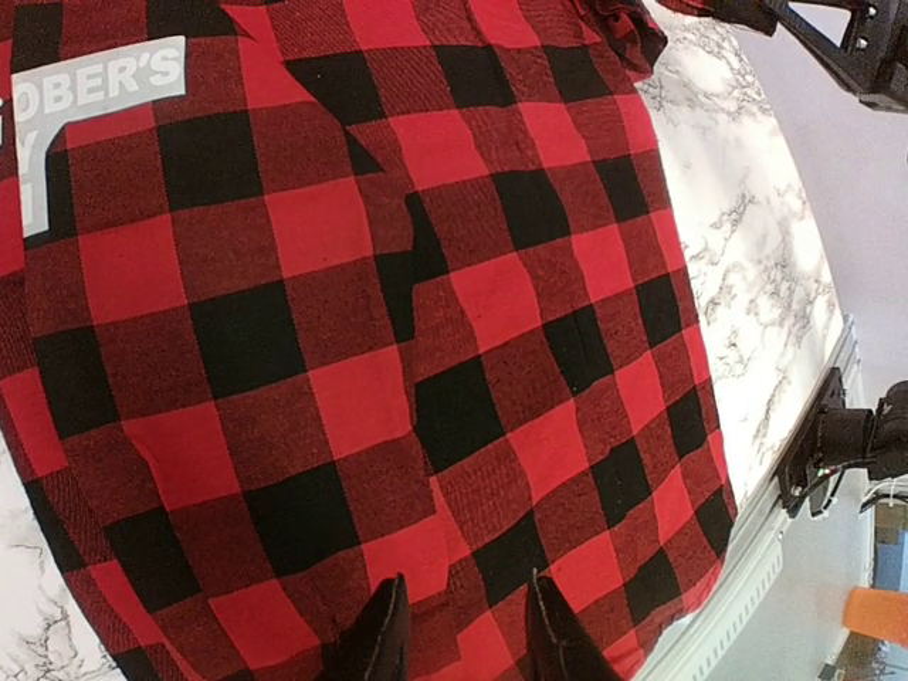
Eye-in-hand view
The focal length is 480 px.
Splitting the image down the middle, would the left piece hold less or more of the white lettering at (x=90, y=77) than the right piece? more
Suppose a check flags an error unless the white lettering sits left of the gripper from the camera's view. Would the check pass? yes
